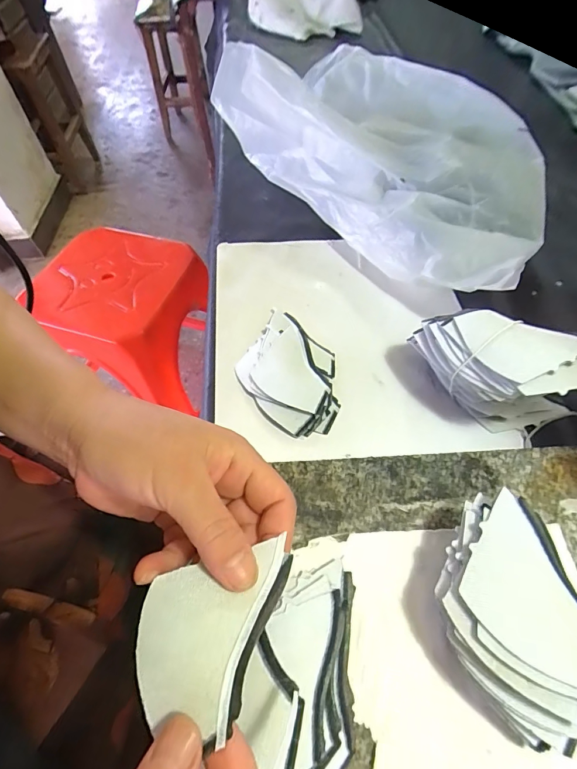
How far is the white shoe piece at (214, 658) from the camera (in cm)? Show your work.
Edges: (281, 535), (204, 755)
Real size ≈ 10.5 cm
Size in the image = √((281 − 204)² + (755 − 535)²) = 233 px
Focal length ≈ 400 px
Distance from the camera = focal length × real size / size in the image = 400 × 10.5 / 233 = 18.0 cm
